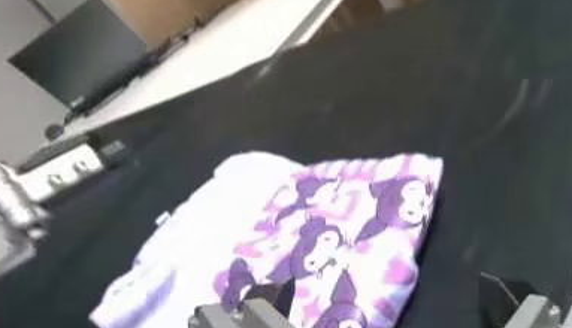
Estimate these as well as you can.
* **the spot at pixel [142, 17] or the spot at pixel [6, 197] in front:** spot at pixel [6, 197]
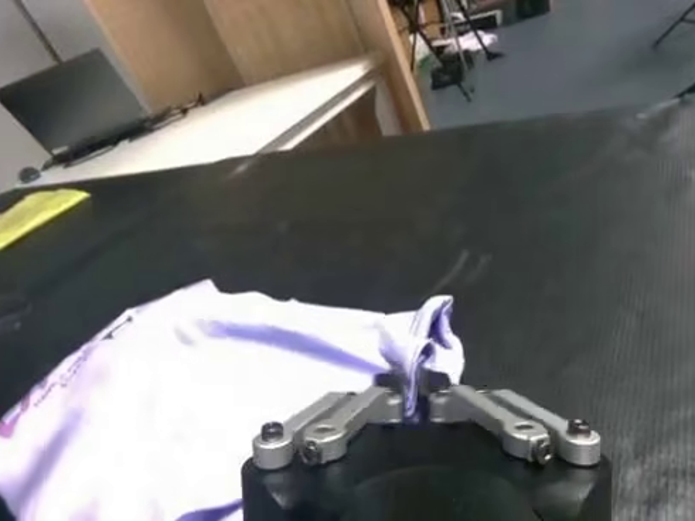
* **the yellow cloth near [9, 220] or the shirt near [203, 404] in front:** shirt
